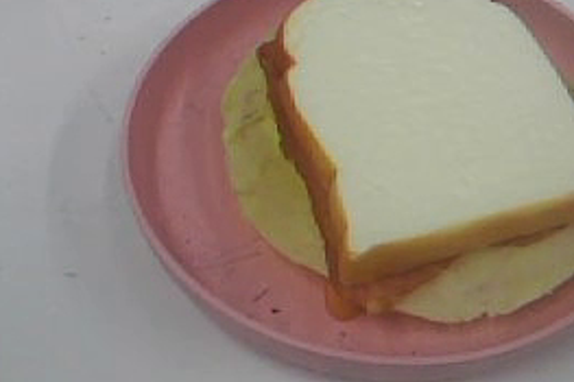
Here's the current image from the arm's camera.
**What would you say the width of the sandwich is? I need it in centimeters.**
12.6

**Report the point-to-point distance between the sandwich located at 413,153 and the plate located at 249,289. I need it in centimeters.**
8.2

